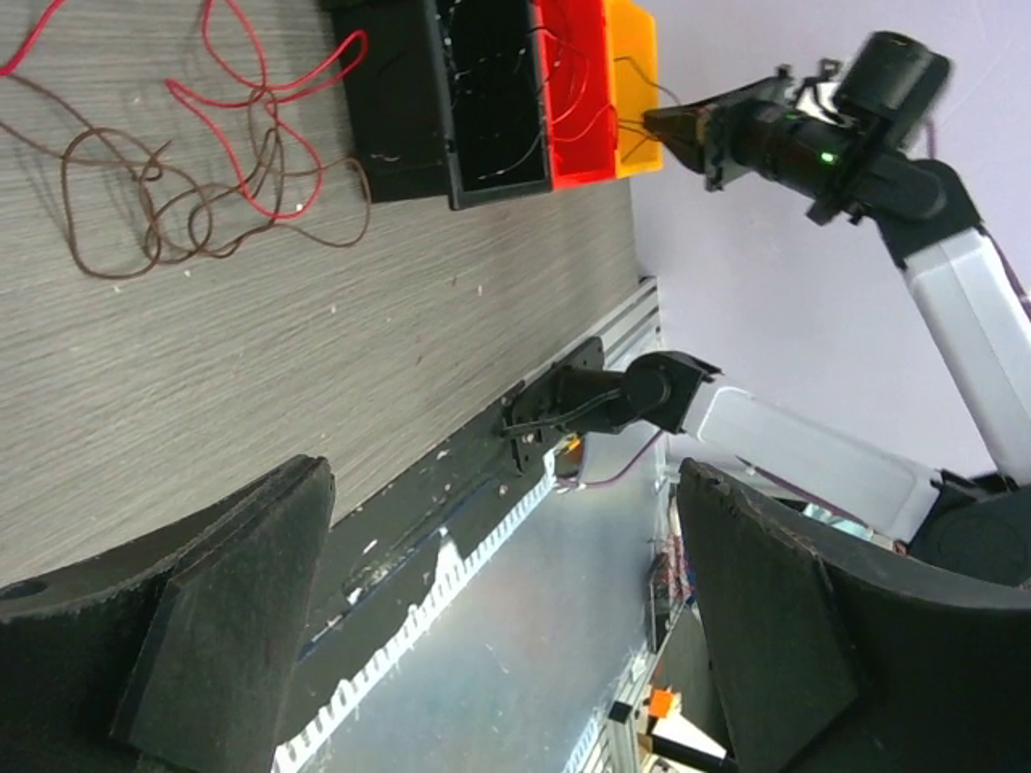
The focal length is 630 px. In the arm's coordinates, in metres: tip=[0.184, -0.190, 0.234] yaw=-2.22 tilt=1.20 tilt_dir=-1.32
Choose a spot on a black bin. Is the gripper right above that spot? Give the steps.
Black bin: pixel (445, 105)
Where the gripper would land: (64, 417)
Offset right in the image ~ 0.154 m
Offset up in the image ~ 0.162 m
Image right, in the arm's axes = (cos(yaw), sin(yaw)) = (cos(-2.22), sin(-2.22)) = (-0.605, -0.797)
Image up, in the arm's axes = (-sin(yaw), cos(yaw)) = (0.797, -0.605)
Move = offset right * image right + offset up * image up = 0.154 * (-0.605, -0.797) + 0.162 * (0.797, -0.605) = (0.036, -0.221) m
Goal = tip + move = (0.184, -0.190) + (0.036, -0.221) = (0.220, -0.411) m
Length of the move = sqrt(0.036**2 + (-0.221)**2) = 0.224 m
Lined up (within 0.02 m)? 0.224 >= 0.02, so no
